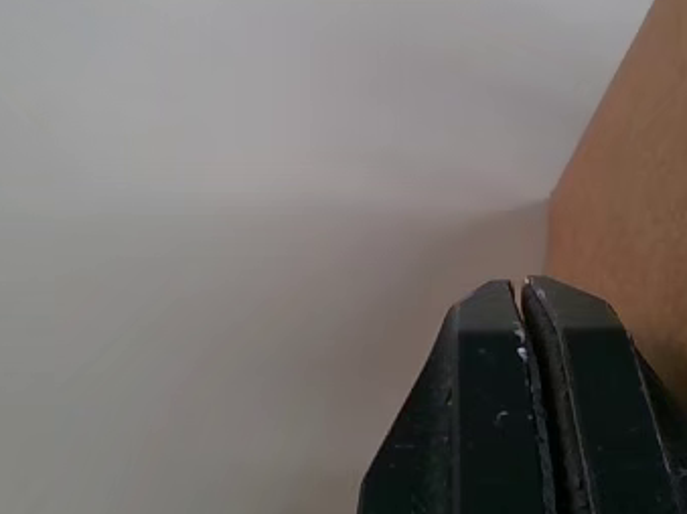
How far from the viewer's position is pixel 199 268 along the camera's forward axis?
0.415 ft

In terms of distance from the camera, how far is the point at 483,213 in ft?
0.48

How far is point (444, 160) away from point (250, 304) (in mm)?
50

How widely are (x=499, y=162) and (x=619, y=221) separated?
0.157ft

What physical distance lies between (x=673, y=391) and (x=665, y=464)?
0.083 feet

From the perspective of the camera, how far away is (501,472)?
0.06 metres

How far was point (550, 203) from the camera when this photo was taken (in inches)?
5.92

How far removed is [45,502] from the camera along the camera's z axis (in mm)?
102

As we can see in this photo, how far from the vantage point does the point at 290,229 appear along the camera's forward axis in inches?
5.30

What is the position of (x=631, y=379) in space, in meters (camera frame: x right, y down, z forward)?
(0.024, 0.010, 0.065)

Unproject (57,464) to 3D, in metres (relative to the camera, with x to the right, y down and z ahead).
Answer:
(-0.035, 0.026, 0.105)

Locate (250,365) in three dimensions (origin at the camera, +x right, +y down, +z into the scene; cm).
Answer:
(-1.3, 1.5, 11.8)

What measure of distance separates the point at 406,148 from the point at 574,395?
0.09m

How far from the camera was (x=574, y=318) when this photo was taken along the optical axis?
0.239 ft

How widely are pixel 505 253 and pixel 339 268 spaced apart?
3.1cm

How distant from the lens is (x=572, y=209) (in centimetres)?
13.7

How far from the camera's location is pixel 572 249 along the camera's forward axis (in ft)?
0.43
